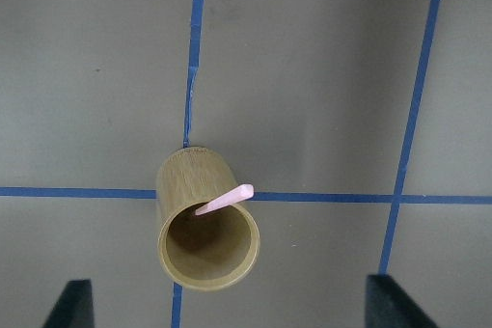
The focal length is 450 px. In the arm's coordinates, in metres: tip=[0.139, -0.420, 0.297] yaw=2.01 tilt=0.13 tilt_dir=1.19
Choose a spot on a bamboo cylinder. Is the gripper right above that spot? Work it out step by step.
Bamboo cylinder: pixel (208, 250)
Going straight down, the gripper lands at: (179, 122)
Offset right in the picture ≈ 0.021 m
Offset up in the picture ≈ -0.107 m
Picture right, in the arm's axes = (cos(yaw), sin(yaw)) = (cos(2.01), sin(2.01)) = (-0.425, 0.905)
Picture up, in the arm's axes = (-sin(yaw), cos(yaw)) = (-0.905, -0.425)
Move = offset right × picture right + offset up × picture up = 0.021 × (-0.425, 0.905) + (-0.107) × (-0.905, -0.425) = (0.088, 0.064) m
Goal = tip + move = (0.139, -0.420) + (0.088, 0.064) = (0.227, -0.356) m
Distance to move = √(0.088² + 0.064²) = 0.109 m
Lined up (within 0.02 m)? 0.109 ≥ 0.02, so no
